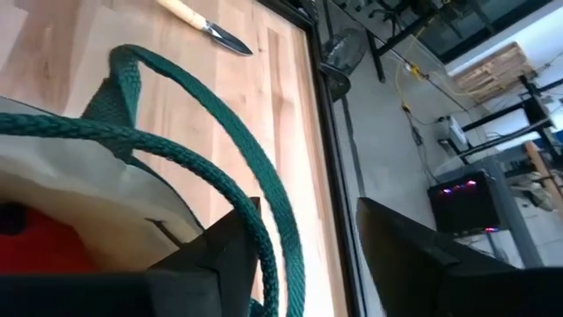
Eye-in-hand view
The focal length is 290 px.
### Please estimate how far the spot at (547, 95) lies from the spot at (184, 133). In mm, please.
approx 3584 millimetres

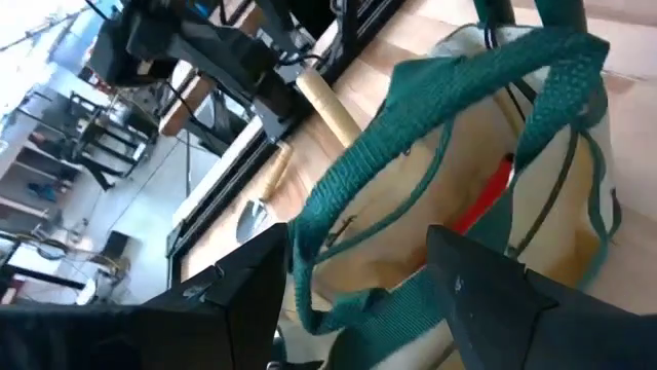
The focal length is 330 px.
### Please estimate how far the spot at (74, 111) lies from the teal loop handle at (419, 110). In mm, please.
approx 6125 millimetres

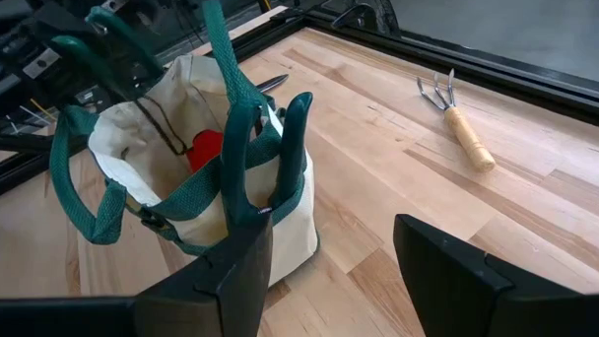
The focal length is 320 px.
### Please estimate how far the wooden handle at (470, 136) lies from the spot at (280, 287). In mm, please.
approx 228 millimetres

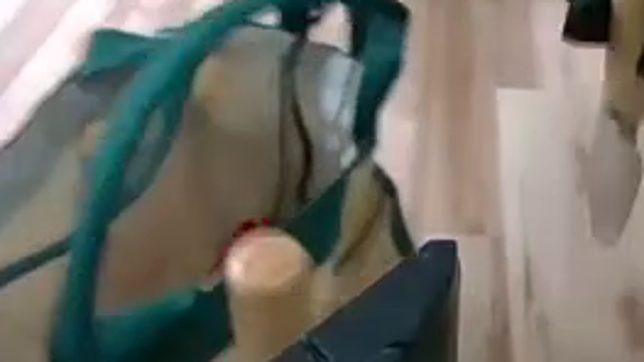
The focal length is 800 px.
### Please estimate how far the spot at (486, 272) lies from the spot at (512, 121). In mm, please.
approx 140 millimetres

